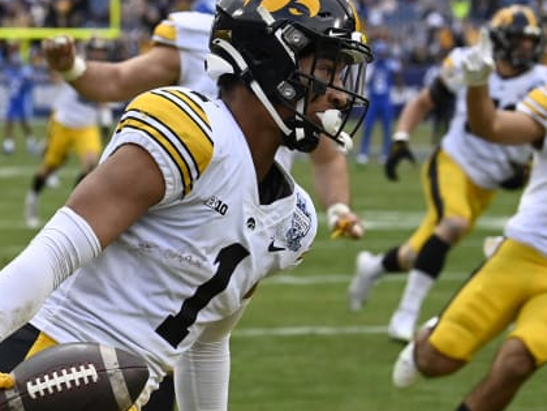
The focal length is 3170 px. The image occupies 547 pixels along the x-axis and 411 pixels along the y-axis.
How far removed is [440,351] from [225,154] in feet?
17.9

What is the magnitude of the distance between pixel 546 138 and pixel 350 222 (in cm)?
135

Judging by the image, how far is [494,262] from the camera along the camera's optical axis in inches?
487

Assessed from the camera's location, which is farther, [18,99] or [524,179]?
[18,99]

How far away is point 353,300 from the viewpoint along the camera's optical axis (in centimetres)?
1948

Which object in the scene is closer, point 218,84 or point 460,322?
point 218,84

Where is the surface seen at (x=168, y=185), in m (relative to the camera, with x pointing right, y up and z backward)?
(-0.22, 0.04, -6.55)

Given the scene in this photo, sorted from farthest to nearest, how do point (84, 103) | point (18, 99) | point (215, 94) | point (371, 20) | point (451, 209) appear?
point (371, 20)
point (18, 99)
point (84, 103)
point (451, 209)
point (215, 94)

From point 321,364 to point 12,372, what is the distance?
33.3 ft

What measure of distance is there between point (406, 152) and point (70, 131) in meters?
10.2

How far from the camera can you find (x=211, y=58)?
7.21 metres

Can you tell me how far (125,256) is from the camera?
6.85 metres

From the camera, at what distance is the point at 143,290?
689 cm

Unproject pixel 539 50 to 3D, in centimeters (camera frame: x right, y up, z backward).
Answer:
(158, 92, -1875)

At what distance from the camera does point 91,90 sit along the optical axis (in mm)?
11776

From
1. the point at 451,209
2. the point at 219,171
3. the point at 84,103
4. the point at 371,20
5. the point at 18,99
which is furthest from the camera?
the point at 371,20

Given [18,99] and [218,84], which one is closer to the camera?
[218,84]

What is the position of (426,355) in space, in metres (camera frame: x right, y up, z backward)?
(0.59, -0.58, -12.21)

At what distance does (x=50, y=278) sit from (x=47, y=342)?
0.53m

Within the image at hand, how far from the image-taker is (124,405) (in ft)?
20.5

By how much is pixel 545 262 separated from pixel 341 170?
94cm

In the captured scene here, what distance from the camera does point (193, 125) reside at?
660cm

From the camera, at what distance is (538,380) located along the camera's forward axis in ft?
52.1
